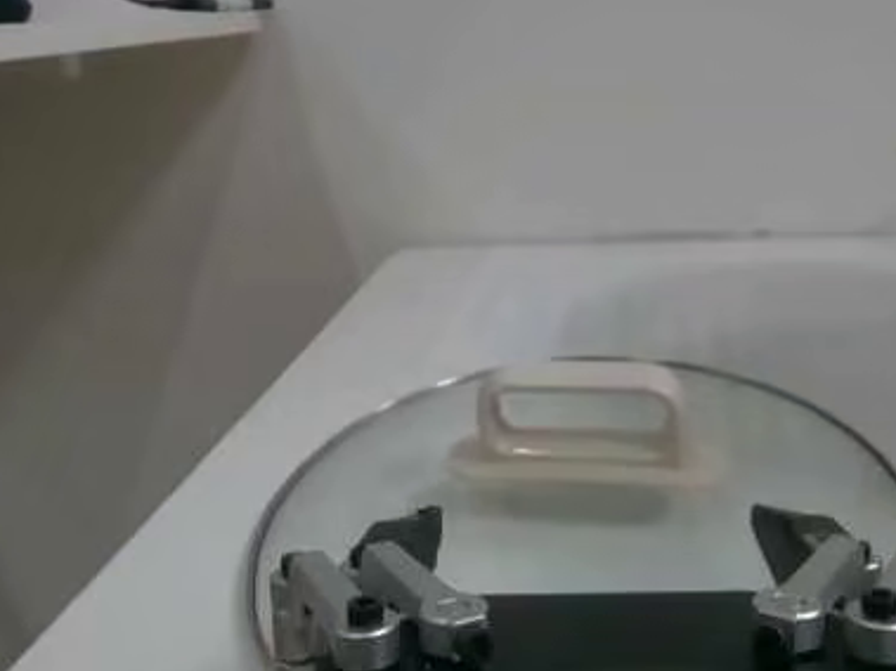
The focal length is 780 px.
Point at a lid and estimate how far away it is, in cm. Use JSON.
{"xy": [594, 464], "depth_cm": 32.0}
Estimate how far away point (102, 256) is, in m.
0.74
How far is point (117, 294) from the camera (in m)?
0.76
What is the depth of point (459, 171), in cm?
68.0
